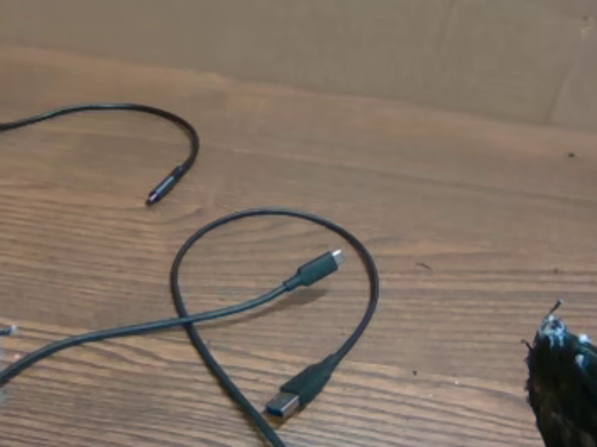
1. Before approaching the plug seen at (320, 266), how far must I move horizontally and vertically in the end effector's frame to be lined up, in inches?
You'd move 1.2 inches right and 5.5 inches down.
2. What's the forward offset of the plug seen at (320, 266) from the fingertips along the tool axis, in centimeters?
Around 20.7 centimeters to go.
